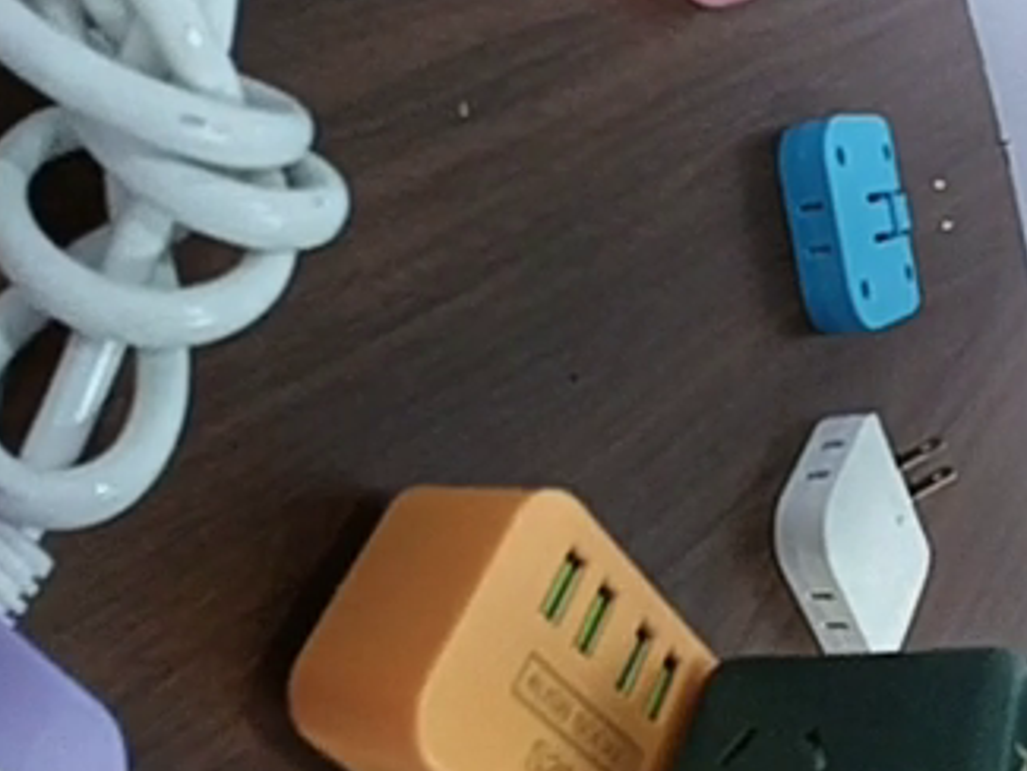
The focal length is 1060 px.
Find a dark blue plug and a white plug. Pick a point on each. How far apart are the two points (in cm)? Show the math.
Dark blue plug: pixel (835, 162), depth ≈ 30.4 cm
White plug: pixel (851, 535), depth ≈ 28.6 cm
Gap in the image plane ≈ 10.5 cm
Depth gap = 30.4 - 28.6 = 1.8 cm
Total distance = √(gap in the image plane² + depth gap²) = √(10.5² + 1.8²) = 10.7 cm
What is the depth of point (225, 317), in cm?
12.4
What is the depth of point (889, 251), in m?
0.327
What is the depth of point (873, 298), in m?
0.316
